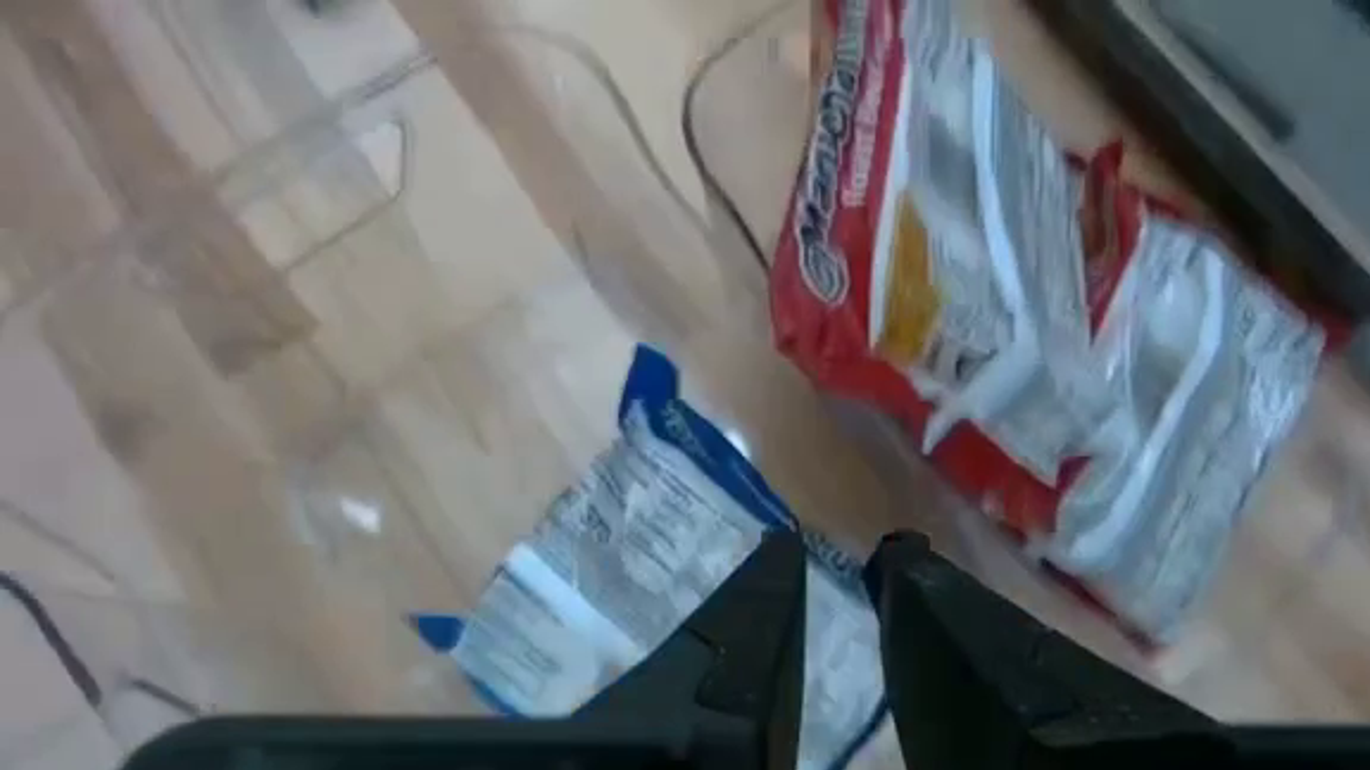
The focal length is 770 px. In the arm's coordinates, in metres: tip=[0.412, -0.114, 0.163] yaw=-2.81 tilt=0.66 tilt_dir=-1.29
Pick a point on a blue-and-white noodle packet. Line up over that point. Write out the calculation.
Blue-and-white noodle packet: pixel (624, 566)
Where the gripper would land: (789, 624)
Gap right in the image ≈ -0.051 m
Gap up in the image ≈ 0.014 m
Image right, in the arm's axes = (cos(yaw), sin(yaw)) = (cos(-2.81), sin(-2.81)) = (-0.946, -0.326)
Image up, in the arm's axes = (-sin(yaw), cos(yaw)) = (0.326, -0.946)
Move = gap right · image right + gap up · image up = -0.051 · (-0.946, -0.326) + 0.014 · (0.326, -0.946) = (0.053, 0.003) m
New position = tip + move = (0.412, -0.114) + (0.053, 0.003) = (0.465, -0.111) m
Length of the move = √(0.053² + 0.003²) = 0.053 m
Lined up before the move (within 0.02 m)? 0.053 ≥ 0.02, so no
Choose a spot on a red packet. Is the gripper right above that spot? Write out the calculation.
Red packet: pixel (1045, 379)
Where the gripper would land: (789, 624)
Gap right in the image ≈ 0.052 m
Gap up in the image ≈ 0.048 m
Image right, in the arm's axes = (cos(yaw), sin(yaw)) = (cos(-2.81), sin(-2.81)) = (-0.946, -0.326)
Image up, in the arm's axes = (-sin(yaw), cos(yaw)) = (0.326, -0.946)
Move = gap right · image right + gap up · image up = 0.052 · (-0.946, -0.326) + 0.048 · (0.326, -0.946) = (-0.034, -0.062) m
New position = tip + move = (0.412, -0.114) + (-0.034, -0.062) = (0.378, -0.176) m
Length of the move = √((-0.034)² + (-0.062)²) = 0.071 m
Lined up (within 0.02 m)? 0.071 ≥ 0.02, so no
